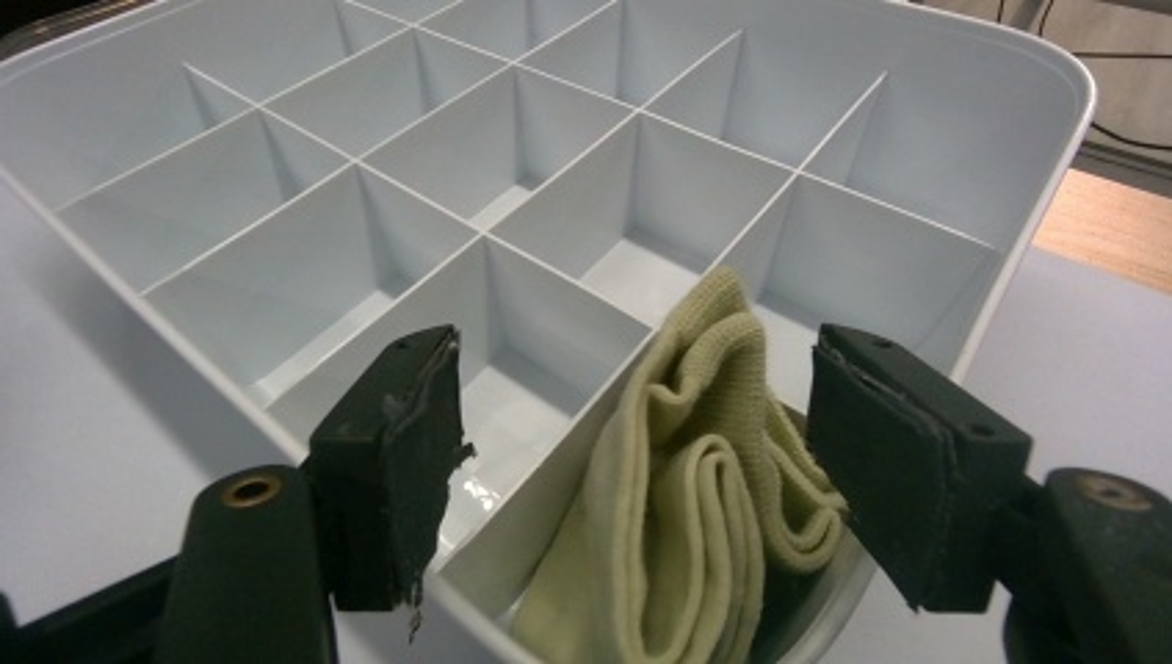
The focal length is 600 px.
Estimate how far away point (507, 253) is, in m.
0.17
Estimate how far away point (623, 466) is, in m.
0.10
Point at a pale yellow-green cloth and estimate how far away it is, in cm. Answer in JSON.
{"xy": [709, 504], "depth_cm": 10.3}
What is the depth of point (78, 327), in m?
0.23
